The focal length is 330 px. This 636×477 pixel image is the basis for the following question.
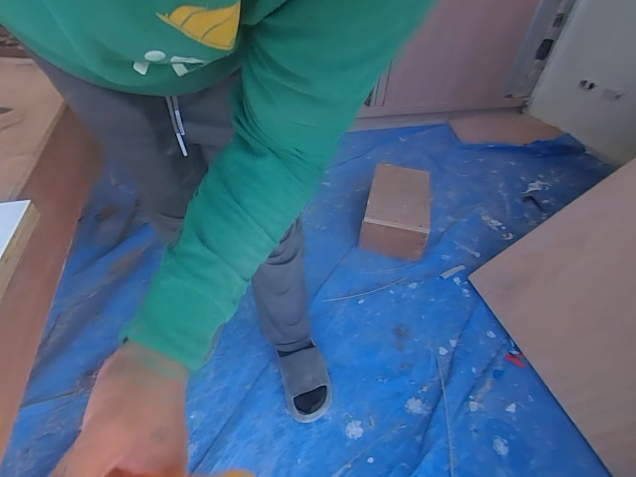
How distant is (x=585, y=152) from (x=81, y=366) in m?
2.300

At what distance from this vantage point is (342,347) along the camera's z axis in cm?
96.5

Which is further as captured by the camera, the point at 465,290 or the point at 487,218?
the point at 487,218

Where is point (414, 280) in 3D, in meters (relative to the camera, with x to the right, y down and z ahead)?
(0.346, 0.151, 1.177)

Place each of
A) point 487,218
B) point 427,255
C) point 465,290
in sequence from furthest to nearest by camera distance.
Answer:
1. point 487,218
2. point 427,255
3. point 465,290

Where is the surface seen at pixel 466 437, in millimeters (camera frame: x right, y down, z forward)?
(365, 491, 810)

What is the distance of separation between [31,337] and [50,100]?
1.333 ft

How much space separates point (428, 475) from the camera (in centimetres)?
74.5

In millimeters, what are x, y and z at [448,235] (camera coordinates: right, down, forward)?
(534, -13, 1347)

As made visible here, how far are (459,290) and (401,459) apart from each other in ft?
1.971

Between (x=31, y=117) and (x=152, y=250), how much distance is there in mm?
701

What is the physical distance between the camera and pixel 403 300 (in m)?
1.114

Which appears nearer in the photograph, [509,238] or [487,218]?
[509,238]

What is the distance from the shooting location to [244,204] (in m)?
0.294

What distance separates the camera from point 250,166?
301mm

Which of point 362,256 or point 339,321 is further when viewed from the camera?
point 362,256

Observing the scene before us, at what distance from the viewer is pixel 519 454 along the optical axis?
2.513ft

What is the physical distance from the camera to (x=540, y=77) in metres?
2.296

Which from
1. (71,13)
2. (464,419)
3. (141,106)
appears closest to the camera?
(71,13)

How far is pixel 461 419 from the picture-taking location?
843 mm

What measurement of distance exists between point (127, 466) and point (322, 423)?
0.715m

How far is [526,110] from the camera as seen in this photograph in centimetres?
217.0

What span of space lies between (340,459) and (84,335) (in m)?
0.756
